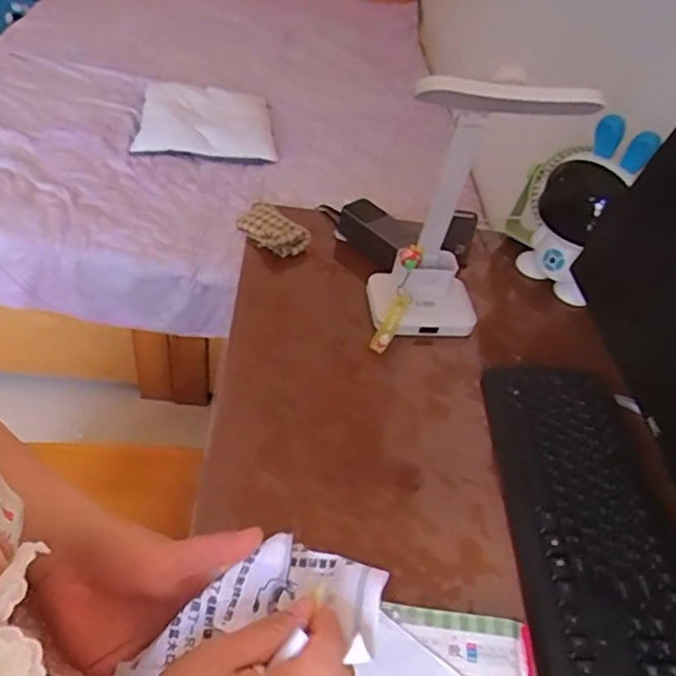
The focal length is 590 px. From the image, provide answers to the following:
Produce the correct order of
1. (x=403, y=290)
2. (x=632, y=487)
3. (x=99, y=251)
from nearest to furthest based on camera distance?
(x=632, y=487)
(x=403, y=290)
(x=99, y=251)

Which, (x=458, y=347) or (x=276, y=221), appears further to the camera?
(x=276, y=221)

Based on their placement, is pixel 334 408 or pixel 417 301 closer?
pixel 334 408

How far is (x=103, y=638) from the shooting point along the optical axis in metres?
0.325

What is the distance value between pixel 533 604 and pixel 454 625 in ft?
0.276

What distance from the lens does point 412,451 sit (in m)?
0.662

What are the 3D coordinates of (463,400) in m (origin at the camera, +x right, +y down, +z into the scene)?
(0.156, 0.078, 0.728)

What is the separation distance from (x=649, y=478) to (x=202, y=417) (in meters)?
1.238

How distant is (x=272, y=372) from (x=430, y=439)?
0.203 m

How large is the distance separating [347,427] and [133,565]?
1.238 ft

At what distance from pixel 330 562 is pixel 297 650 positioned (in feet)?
0.239

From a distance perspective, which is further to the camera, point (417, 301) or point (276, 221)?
point (276, 221)

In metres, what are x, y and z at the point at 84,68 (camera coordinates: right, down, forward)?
(-0.922, -0.983, 2.139)

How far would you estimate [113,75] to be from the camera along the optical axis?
2119 mm

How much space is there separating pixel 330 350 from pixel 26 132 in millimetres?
1308

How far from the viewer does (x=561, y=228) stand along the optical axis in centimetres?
83.8

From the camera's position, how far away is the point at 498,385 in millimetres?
717

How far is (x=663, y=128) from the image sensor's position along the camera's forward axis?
71.0 cm

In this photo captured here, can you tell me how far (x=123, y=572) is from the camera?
31.8 cm

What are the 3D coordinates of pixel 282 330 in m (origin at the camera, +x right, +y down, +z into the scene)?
(-0.073, -0.010, 0.761)

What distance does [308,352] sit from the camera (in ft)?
2.417

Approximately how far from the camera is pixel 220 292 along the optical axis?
1.317 m

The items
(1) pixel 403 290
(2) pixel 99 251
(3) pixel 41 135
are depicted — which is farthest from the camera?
(3) pixel 41 135
